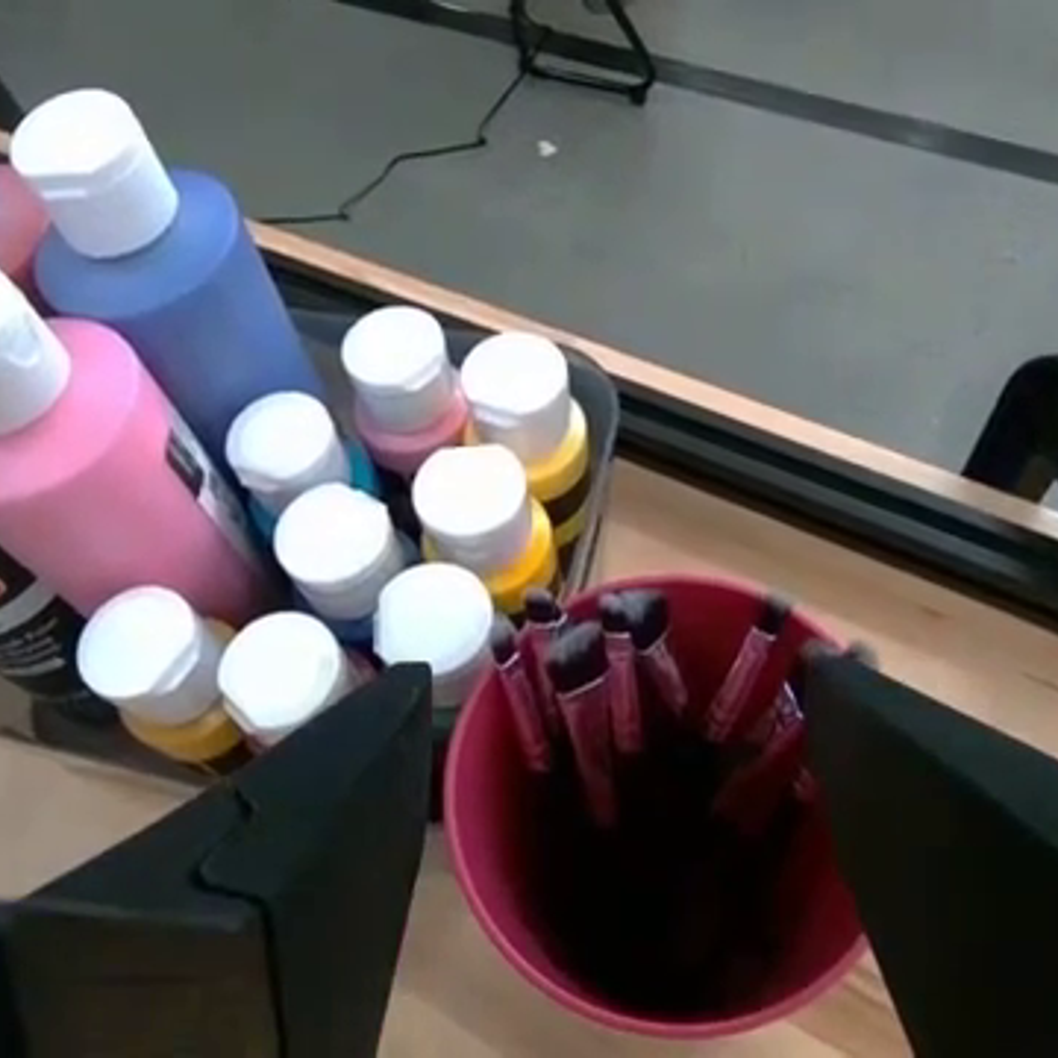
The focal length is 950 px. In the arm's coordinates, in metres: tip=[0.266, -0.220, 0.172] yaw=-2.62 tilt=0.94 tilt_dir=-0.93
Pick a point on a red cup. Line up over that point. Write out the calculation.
Red cup: pixel (521, 862)
Where the gripper would land: (682, 905)
Gap right in the image ≈ -0.029 m
Gap up in the image ≈ 0.002 m
Image right, in the arm's axes = (cos(yaw), sin(yaw)) = (cos(-2.62), sin(-2.62)) = (-0.867, -0.498)
Image up, in the arm's axes = (-sin(yaw), cos(yaw)) = (0.498, -0.867)
Move = gap right × image right + gap up × image up = -0.029 × (-0.867, -0.498) + 0.002 × (0.498, -0.867) = (0.026, 0.013) m
Goal = tip + move = (0.266, -0.220) + (0.026, 0.013) = (0.292, -0.207) m
Distance to move = √(0.026² + 0.013²) = 0.029 m
Lined up already (within 0.02 m)? 0.029 ≥ 0.02, so no
